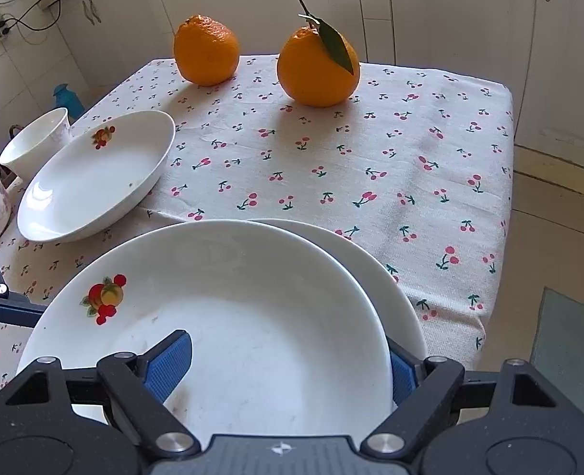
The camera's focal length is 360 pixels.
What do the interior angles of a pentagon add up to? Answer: The interior angles of a pentagon add up to 540 degrees.
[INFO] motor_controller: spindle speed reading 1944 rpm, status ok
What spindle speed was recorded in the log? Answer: The log recorded a spindle speed of 1944 rpm.
Tell me the distance from the camera to the point at x=187, y=287. Answer: 16.7 cm.
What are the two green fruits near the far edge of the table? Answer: They're orange, and look like oranges.
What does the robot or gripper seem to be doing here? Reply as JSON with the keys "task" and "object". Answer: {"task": "handling or stacking dishes", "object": "white plate"}
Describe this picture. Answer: A black gripper with blue pads is at a large white plate with a fruit design, on a table with a cherry-patterned cloth, other white dishes and two oranges.
Depth of the cherry-print cloth at x=341, y=143 from the viewer? Answer: 29.6 cm.
20 cm: is the point at x=84, y=361 farther than that from the camera? Write 1 for yes and 0 for no. Answer: 0
